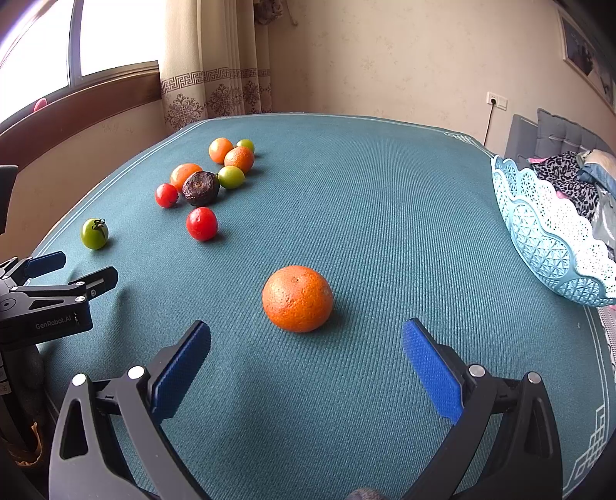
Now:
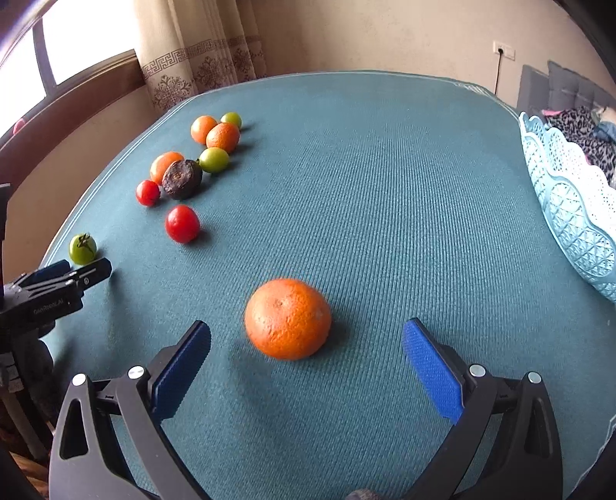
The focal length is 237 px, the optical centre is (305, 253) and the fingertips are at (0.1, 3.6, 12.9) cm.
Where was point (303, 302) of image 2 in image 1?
[314, 280]
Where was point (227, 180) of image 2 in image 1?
[241, 196]
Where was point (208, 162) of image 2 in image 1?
[226, 178]
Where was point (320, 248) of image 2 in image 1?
[322, 254]
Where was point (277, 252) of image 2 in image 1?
[285, 254]
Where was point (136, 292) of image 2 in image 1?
[148, 278]
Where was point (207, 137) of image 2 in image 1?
[225, 157]
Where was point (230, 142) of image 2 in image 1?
[246, 165]
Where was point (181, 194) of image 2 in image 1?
[200, 200]
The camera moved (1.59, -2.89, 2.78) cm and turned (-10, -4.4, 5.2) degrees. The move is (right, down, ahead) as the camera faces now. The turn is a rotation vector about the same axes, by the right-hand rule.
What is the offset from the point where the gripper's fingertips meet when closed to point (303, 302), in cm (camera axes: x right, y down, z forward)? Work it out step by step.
Same point in image 1: (314, 280)
Lens distortion: small
Without the rotation = (314, 280) rotated by (10, 4.4, -5.2) degrees = (333, 237)
Parallax in y = 237 - 302 = -65 px
Pixels from centre = 237 - 253 = -16 px
Depth = (focal length * move down - pixels from centre * move ahead) / parallax = (237 * (-2.89) - (-16) * 2.78) / (-65) = (-684.93 - (-44.48)) / (-65) = -640.45 / (-65) = 9.9 cm
Right of the camera = (x - centre x) * depth / focal length = (303 - 305) * 9.9 / 237 = -0.1 cm
Down from the camera = (y - centre y) * depth / focal length = (302 - 253) * 9.9 / 237 = 2.0 cm
From the fingertips = (right, down, depth) - fingertips = (-0.1, 2.0, 9.9) - (0.1, 3.6, 12.9) = (-0.2, -1.6, -3.0) cm
Between the fingers? no
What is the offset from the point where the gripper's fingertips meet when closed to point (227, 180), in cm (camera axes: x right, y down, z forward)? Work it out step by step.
Same point in image 1: (241, 196)
Lens distortion: too large to triangulate
Depth ≈ 21.0 cm
Right of the camera ≈ -7.5 cm
Down from the camera ≈ -7.0 cm
From the fingertips = (right, down, depth) - fingertips = (-7.5, -7.0, 21.0) - (0.1, 3.6, 12.9) = (-7.6, -10.6, 8.1) cm
Between the fingers? no
